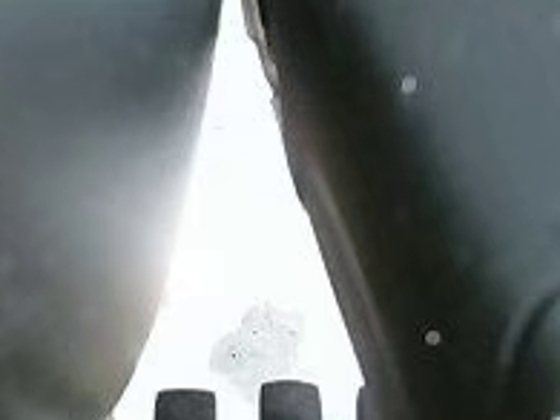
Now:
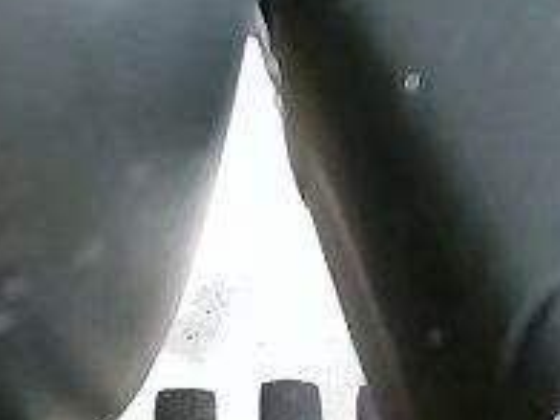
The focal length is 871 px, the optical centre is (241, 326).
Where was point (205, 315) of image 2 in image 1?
[248, 337]
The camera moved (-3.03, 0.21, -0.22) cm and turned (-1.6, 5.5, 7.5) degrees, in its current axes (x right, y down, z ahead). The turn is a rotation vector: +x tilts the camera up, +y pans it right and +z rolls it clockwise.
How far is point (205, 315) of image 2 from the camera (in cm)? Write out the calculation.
In image 1: (248, 337)
Lens distortion: small
Corrected for the turn = (248, 337) rotated by (1.6, -5.5, -7.5) degrees = (164, 317)
Parallax in x = 164 − 205 = -41 px
Pixels from centre = 164 − 241 = -77 px
Depth = (focal length × move right − pixels from centre × move ahead) ÷ parallax = (871 × (-3.03) − (-77) × (-0.22)) ÷ (-41) = (-2639.13 − 16.94) ÷ (-41) = -2656.07 ÷ (-41) = 64.8 cm
